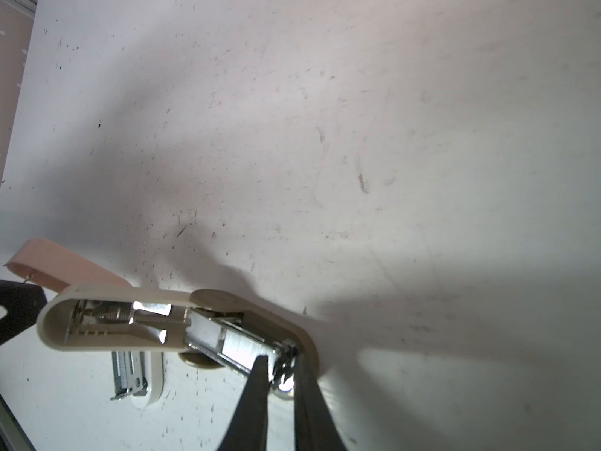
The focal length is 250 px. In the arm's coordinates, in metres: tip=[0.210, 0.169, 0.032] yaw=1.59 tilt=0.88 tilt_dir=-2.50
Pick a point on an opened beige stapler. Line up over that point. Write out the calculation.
Opened beige stapler: at (109, 325)
Spot straight below the gripper: (287, 362)
Gap right in the image ≈ -0.065 m
Gap up in the image ≈ 0.012 m
Image right, in the arm's axes = (cos(yaw), sin(yaw)) = (cos(1.59), sin(1.59)) = (-0.019, 1.000)
Image up, in the arm's axes = (-sin(yaw), cos(yaw)) = (-1.000, -0.019)
Move = gap right × image right + gap up × image up = -0.065 × (-0.019, 1.000) + 0.012 × (-1.000, -0.019) = (-0.011, -0.065) m
Goal = tip + move = (0.210, 0.169) + (-0.011, -0.065) = (0.199, 0.104) m
Distance to move = √((-0.011)² + (-0.065)²) = 0.066 m
Lined up before moving (within 0.02 m)? 0.066 ≥ 0.02, so no
